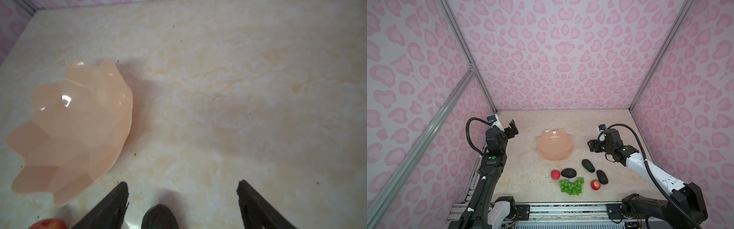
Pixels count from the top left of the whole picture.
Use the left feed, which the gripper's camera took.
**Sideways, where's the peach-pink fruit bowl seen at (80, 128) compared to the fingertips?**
To line the gripper up with the peach-pink fruit bowl seen at (80, 128), it needs to move 228 millimeters left.

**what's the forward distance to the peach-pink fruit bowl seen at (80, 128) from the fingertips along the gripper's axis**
The fingertips would draw even with the peach-pink fruit bowl seen at (80, 128) after a forward move of 185 millimeters.

